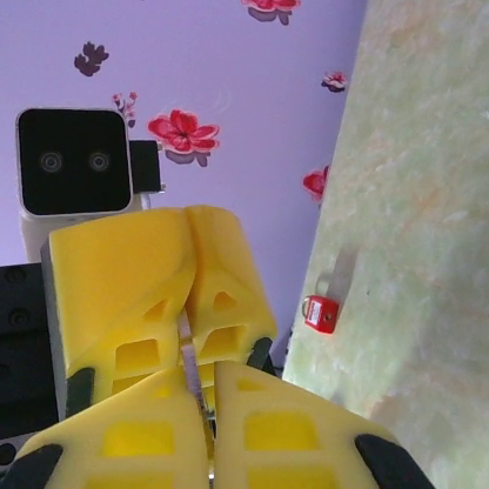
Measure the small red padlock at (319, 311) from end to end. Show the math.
True size ≈ 4.1 cm
Endpoints: (316, 330), (323, 296)
Apparent size = √((323 - 316)² + (330 - 296)²) = 35 px
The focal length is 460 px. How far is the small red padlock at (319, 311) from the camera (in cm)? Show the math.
Distance = focal length × true size / apparent size = 460 × 4.1 / 35 = 53.9 cm
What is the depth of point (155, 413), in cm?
7.1
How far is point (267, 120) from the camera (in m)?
0.770
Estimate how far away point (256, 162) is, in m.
0.769
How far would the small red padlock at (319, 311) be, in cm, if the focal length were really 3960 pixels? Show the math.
Distance = focal length × true size / apparent size = 3960 × 4.1 / 35 = 463.9 cm
